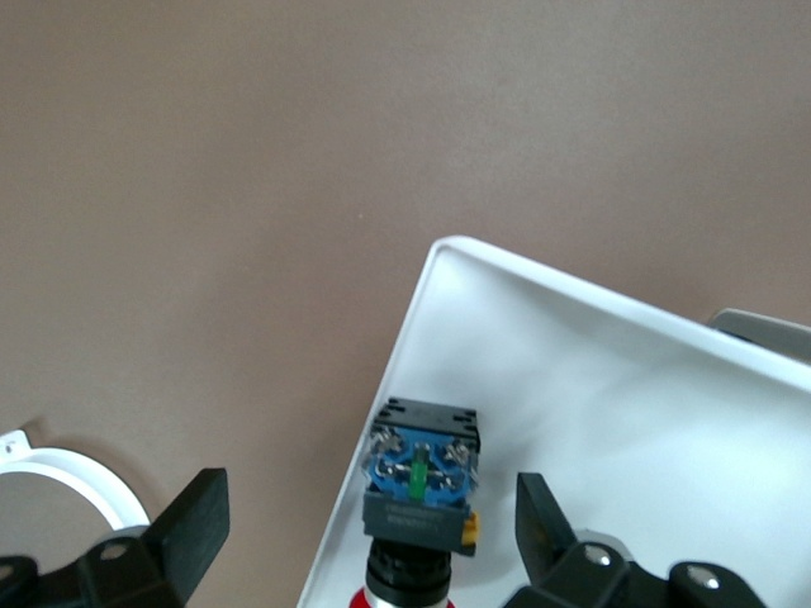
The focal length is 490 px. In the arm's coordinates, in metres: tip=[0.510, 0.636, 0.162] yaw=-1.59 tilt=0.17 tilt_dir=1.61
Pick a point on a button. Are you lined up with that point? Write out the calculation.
Button: pixel (418, 500)
Spot straight below the gripper: (376, 484)
Error right in the picture ≈ 0.015 m
Error up in the picture ≈ 0.000 m
Picture right, in the arm's axes = (cos(yaw), sin(yaw)) = (cos(-1.59), sin(-1.59)) = (-0.019, -1.000)
Picture up, in the arm's axes = (-sin(yaw), cos(yaw)) = (1.000, -0.019)
Move = error right × picture right + error up × picture up = 0.015 × (-0.019, -1.000) + 0.000 × (1.000, -0.019) = (0.000, -0.015) m
New position = tip + move = (0.510, 0.636) + (0.000, -0.015) = (0.510, 0.621) m
Length of the move = √(0.000² + (-0.015)²) = 0.015 m
Lined up (within 0.02 m)? 0.015 < 0.02, so yes
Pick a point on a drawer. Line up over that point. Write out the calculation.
Drawer: pixel (608, 367)
Spot straight below the gripper: (376, 484)
Error right in the picture ≈ 0.078 m
Error up in the picture ≈ 0.036 m
Picture right, in the arm's axes = (cos(yaw), sin(yaw)) = (cos(-1.59), sin(-1.59)) = (-0.019, -1.000)
Picture up, in the arm's axes = (-sin(yaw), cos(yaw)) = (1.000, -0.019)
Move = error right × picture right + error up × picture up = 0.078 × (-0.019, -1.000) + 0.036 × (1.000, -0.019) = (0.035, -0.079) m
New position = tip + move = (0.510, 0.636) + (0.035, -0.079) = (0.545, 0.557) m
Length of the move = √(0.035² + (-0.079)²) = 0.086 m
Already lined up (within 0.02 m)? 0.086 ≥ 0.02, so no
